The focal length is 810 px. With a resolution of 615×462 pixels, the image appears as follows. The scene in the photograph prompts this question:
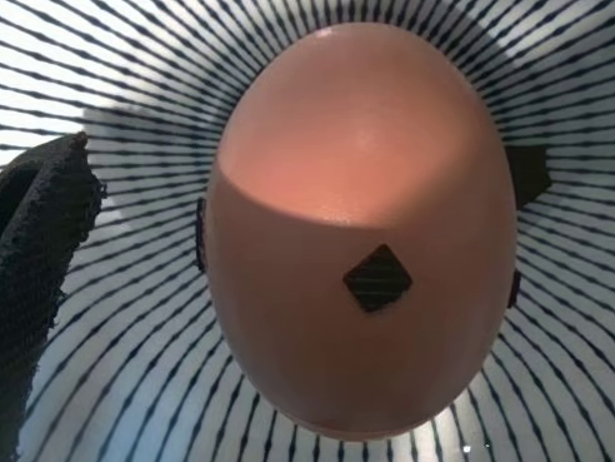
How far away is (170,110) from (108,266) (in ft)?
0.12

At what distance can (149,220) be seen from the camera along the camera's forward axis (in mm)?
162

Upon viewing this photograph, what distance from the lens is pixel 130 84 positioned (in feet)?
0.47

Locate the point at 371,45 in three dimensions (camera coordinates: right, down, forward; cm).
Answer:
(0.9, -2.6, 11.3)

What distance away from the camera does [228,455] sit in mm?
173

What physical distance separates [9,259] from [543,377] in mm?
111

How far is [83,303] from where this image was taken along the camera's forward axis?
0.17 metres

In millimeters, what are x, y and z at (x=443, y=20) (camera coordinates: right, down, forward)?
(23, -36, 135)

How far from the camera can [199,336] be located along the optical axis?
0.565 feet

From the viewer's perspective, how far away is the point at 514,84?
0.466 feet

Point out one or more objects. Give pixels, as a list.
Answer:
- egg [363,227]

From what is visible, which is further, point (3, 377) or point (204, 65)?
point (204, 65)

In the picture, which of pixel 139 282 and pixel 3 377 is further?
pixel 139 282

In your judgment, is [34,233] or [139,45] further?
[139,45]

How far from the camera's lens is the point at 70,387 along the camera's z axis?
169mm

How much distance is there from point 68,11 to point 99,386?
0.08 meters

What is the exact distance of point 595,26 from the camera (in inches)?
5.26

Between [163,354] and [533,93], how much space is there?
0.09m
